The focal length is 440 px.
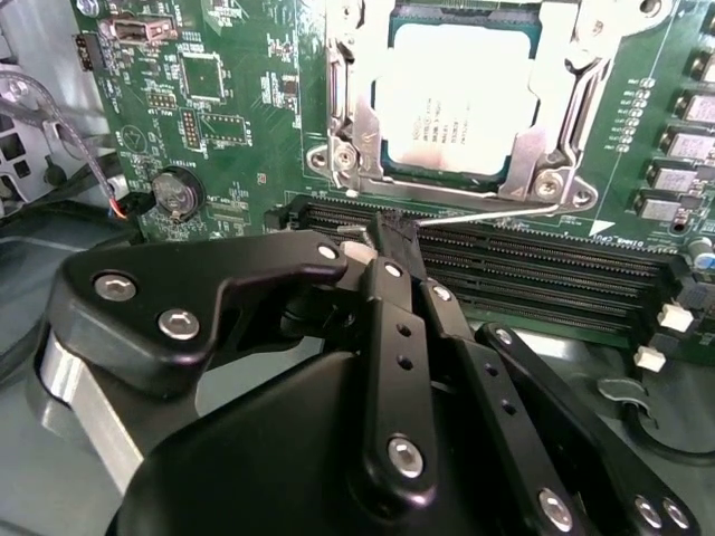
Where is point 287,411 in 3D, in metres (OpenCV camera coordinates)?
(-0.011, 0.024, 0.072)

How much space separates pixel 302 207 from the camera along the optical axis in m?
0.173

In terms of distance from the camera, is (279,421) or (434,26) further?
(434,26)

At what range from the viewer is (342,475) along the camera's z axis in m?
0.065

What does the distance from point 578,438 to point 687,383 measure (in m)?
0.108

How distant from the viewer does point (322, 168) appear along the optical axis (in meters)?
0.169

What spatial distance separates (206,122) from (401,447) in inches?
5.93

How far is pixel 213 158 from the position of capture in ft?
0.596

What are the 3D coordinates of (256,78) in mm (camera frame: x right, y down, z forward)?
(-36, -66, 157)

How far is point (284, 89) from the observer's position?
15.6 centimetres

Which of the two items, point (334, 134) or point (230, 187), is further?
point (230, 187)

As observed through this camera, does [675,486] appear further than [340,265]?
Yes

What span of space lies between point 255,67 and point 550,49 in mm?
96

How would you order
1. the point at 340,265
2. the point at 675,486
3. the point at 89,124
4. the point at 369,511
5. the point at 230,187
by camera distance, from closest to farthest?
1. the point at 369,511
2. the point at 340,265
3. the point at 675,486
4. the point at 230,187
5. the point at 89,124

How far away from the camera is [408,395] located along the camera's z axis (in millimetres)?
78

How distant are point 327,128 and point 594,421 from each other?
11.8 centimetres

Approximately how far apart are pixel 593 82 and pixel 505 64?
0.025 m

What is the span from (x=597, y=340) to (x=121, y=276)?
0.570ft

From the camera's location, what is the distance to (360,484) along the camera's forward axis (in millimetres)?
62

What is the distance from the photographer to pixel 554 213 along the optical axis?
151 mm

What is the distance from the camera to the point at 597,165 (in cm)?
14.0

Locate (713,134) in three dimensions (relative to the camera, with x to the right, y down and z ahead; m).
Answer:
(0.100, -0.036, 0.122)

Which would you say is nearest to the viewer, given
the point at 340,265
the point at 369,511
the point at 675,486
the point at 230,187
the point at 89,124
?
the point at 369,511
